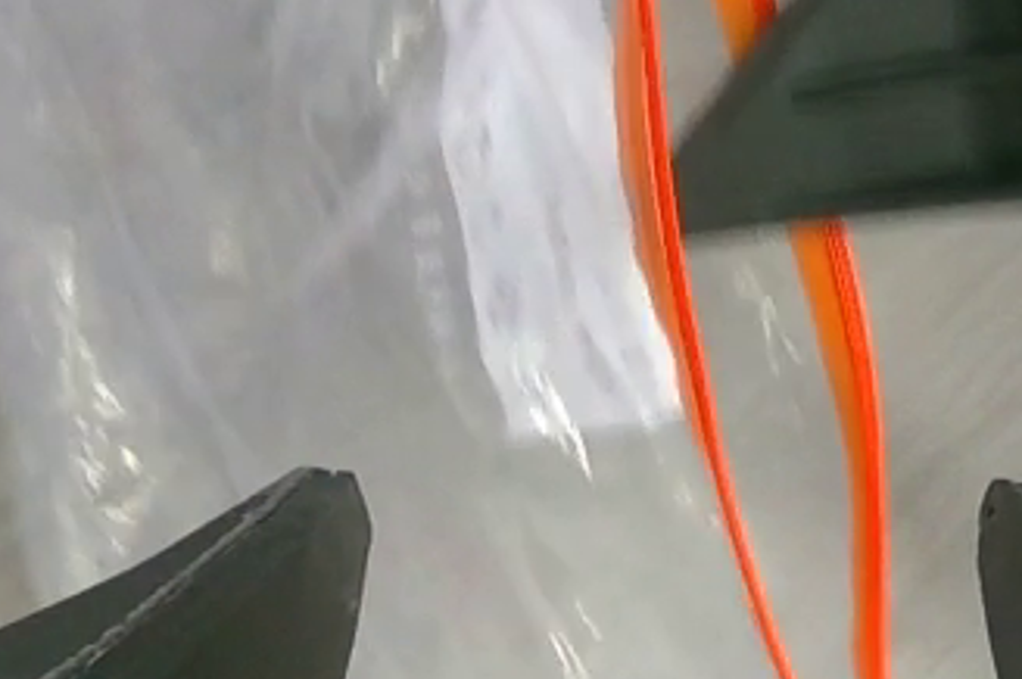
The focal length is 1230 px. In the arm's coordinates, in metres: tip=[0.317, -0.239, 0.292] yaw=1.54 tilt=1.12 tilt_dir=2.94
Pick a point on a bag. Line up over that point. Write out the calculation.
Bag: pixel (288, 191)
Going straight down, the gripper lands at: (392, 575)
Error right in the picture: about -0.041 m
Error up in the picture: about 0.128 m
Picture right, in the arm's axes = (cos(yaw), sin(yaw)) = (cos(1.54), sin(1.54)) = (0.031, 1.000)
Picture up, in the arm's axes = (-sin(yaw), cos(yaw)) = (-1.000, 0.031)
Move = error right * picture right + error up * picture up = -0.041 * (0.031, 1.000) + 0.128 * (-1.000, 0.031) = (-0.129, -0.037) m
Goal = tip + move = (0.317, -0.239) + (-0.129, -0.037) = (0.188, -0.276) m
Distance to move = sqrt((-0.129)^2 + (-0.037)^2) = 0.134 m
Lined up to begin with (within 0.02 m)? 0.134 >= 0.02, so no
